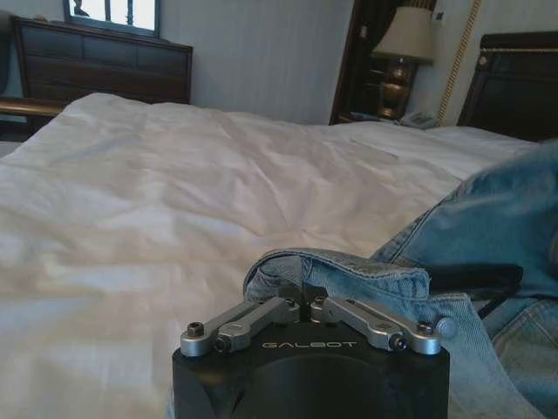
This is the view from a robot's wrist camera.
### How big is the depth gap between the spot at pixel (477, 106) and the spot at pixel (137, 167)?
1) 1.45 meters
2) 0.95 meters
1)

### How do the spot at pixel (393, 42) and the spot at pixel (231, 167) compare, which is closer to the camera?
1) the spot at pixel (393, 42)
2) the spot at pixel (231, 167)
2)

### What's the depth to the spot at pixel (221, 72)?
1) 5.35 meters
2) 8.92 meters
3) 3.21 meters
3)

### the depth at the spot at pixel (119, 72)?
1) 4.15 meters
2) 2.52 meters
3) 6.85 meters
2)

